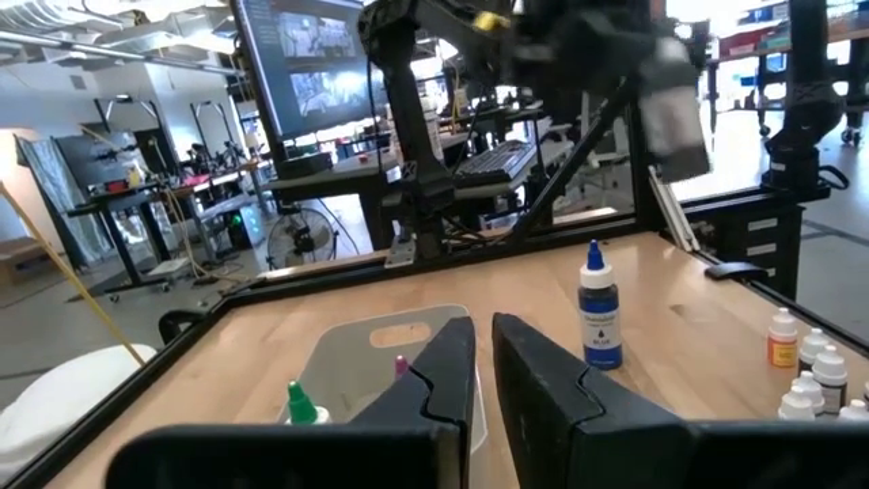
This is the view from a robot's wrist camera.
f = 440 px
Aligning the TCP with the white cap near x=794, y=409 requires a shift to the right.
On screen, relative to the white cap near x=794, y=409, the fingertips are higher.
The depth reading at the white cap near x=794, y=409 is 27.0 centimeters.
